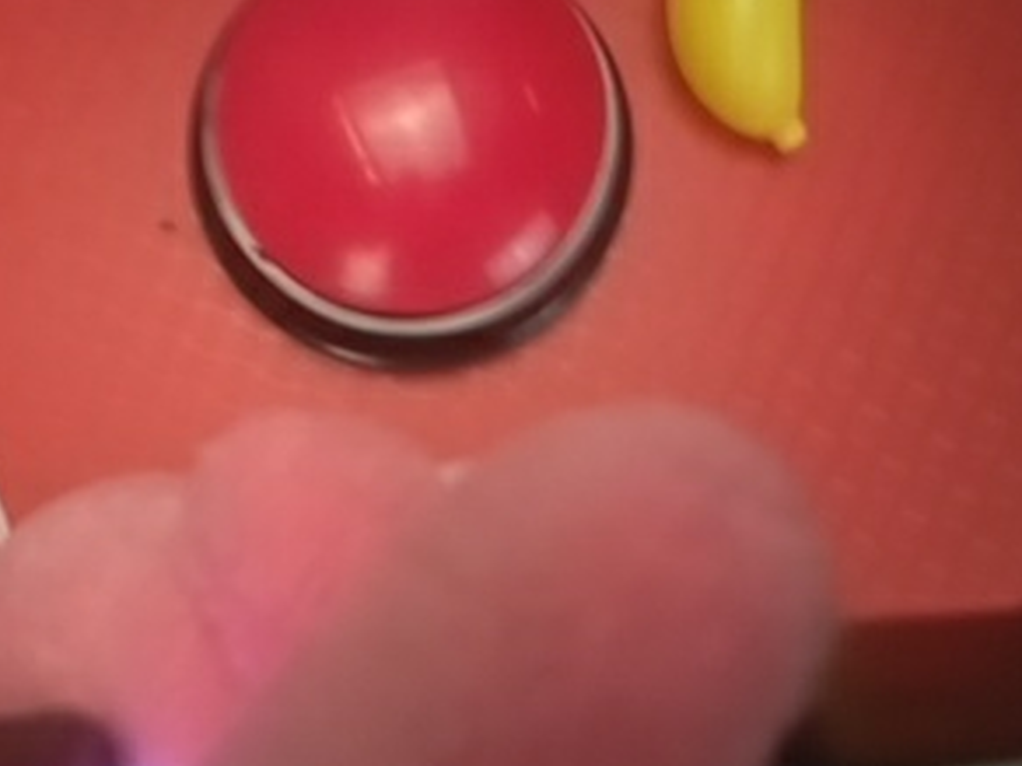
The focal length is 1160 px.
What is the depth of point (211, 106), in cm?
21.4
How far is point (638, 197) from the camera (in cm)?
23.6
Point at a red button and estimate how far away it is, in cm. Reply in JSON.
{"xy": [414, 127], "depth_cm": 20.6}
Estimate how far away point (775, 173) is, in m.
0.236
